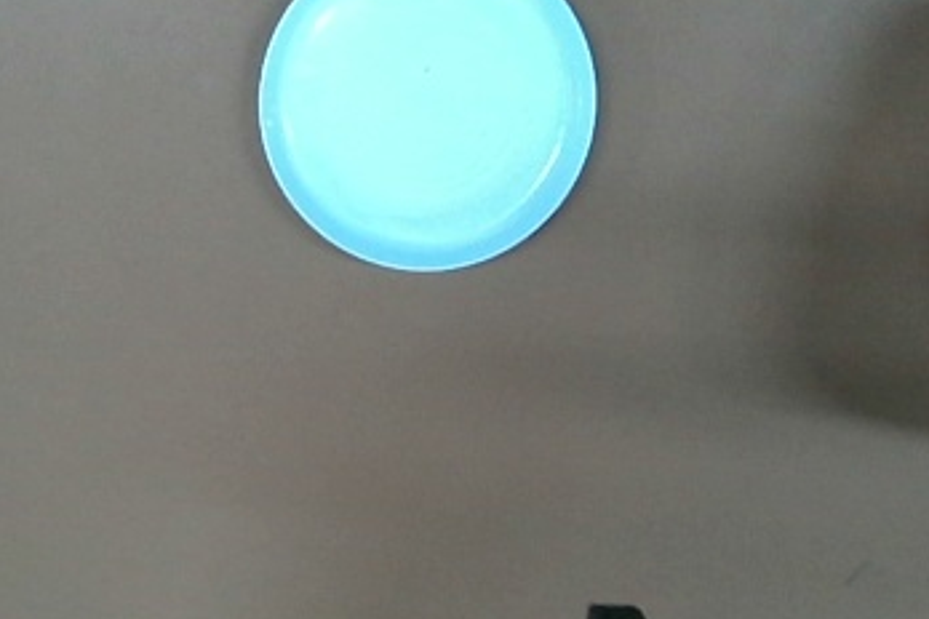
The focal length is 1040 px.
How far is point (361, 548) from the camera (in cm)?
64.9
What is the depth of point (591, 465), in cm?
63.1
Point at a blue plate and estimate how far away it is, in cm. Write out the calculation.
Position in the image: (428, 86)
Opposite edges: (260, 101), (593, 101)
Size in pixels = 593 - 260 = 333 px
True size: about 18.5 cm
Depth = focal length * true size / size in pixels = 1040 * 18.5 / 333 = 57.8 cm
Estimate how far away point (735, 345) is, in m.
0.611
